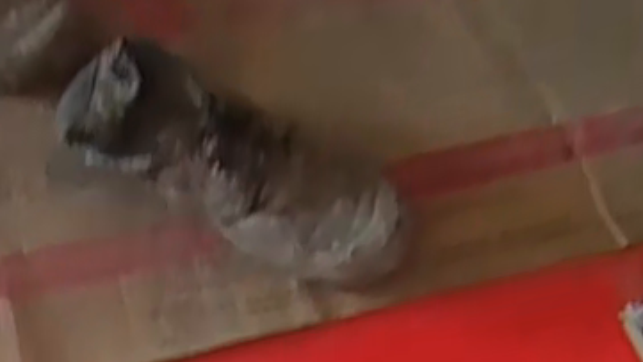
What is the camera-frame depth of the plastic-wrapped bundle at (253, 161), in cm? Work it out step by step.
Edges: (74, 76), (404, 256)
True size across the view ≈ 25.3 cm
Size in pixels = √((404 − 74)² + (256 − 76)²) = 376 px
Focal length ≈ 1020 px
Distance from the camera = focal length × true size ÷ size in pixels = 1020 × 25.3 ÷ 376 = 68.6 cm
